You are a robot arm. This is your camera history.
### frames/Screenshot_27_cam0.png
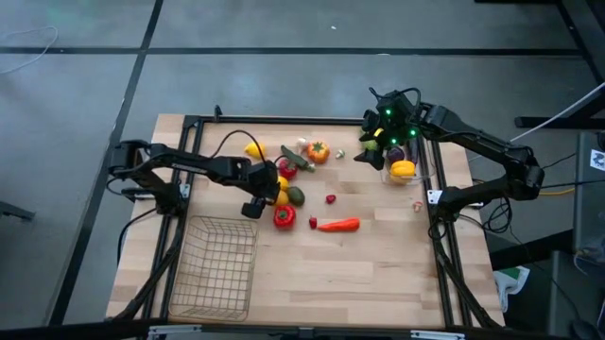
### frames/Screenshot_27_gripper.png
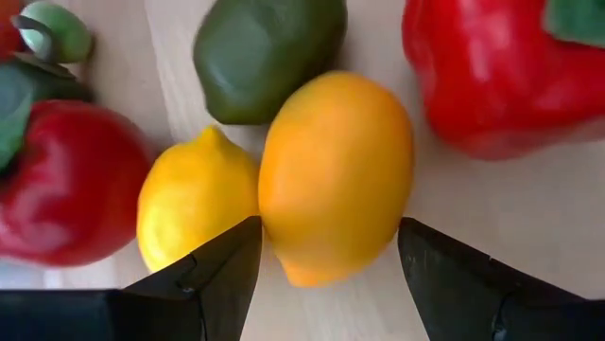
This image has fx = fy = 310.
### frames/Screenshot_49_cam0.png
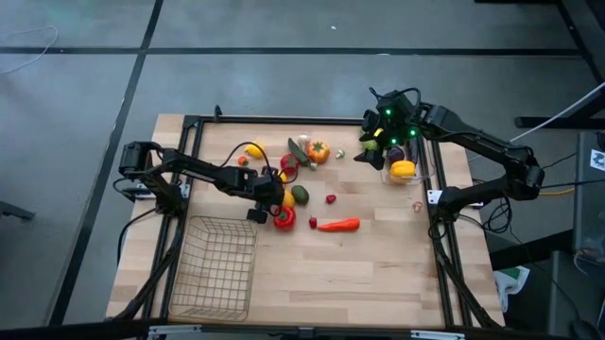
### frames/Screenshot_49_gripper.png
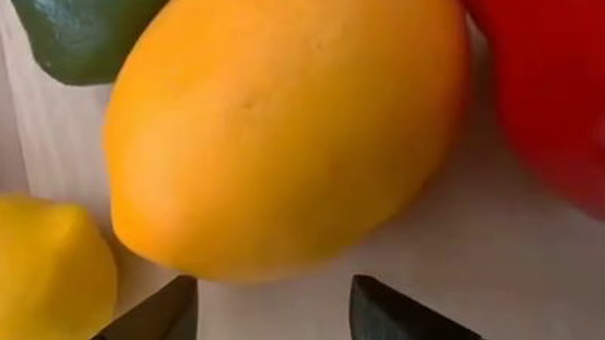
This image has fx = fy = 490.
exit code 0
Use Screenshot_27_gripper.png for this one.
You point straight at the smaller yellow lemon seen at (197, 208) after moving 1.9 inches to the left and 0.3 inches up.
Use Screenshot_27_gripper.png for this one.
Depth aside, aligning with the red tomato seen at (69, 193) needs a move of 3.7 inches to the left and 0.5 inches up.
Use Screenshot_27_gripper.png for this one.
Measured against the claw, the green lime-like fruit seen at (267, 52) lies left.
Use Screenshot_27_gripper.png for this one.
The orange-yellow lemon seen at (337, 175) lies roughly 1.0 inches from the fingertips.
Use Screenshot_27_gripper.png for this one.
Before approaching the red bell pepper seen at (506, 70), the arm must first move 1.6 inches to the right and 2.1 inches up.
